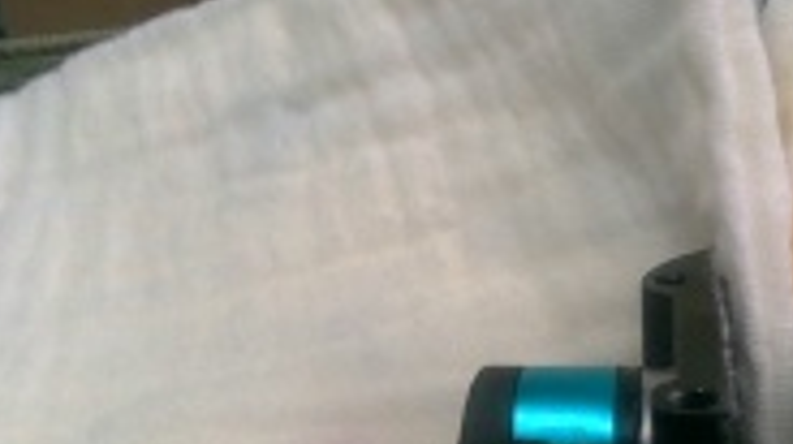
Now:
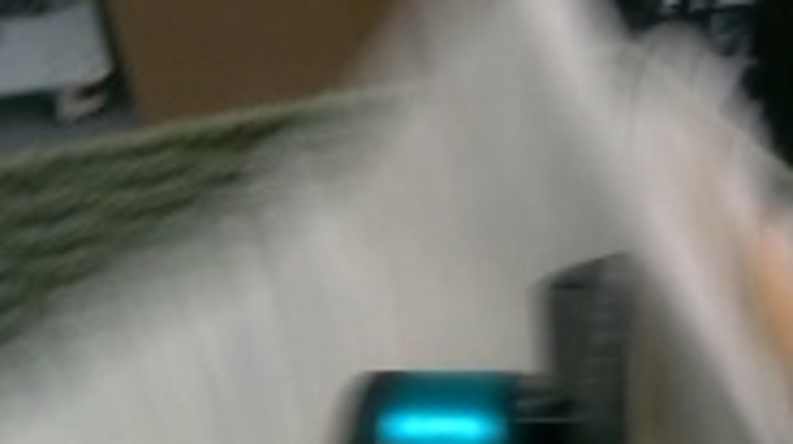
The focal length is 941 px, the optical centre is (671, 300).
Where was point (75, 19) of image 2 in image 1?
out of view
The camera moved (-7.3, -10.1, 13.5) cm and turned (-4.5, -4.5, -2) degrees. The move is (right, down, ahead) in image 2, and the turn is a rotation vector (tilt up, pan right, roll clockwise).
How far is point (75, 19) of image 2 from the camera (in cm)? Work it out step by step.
In image 1: out of view, so can't triangulate
Depth: about 162.9 cm
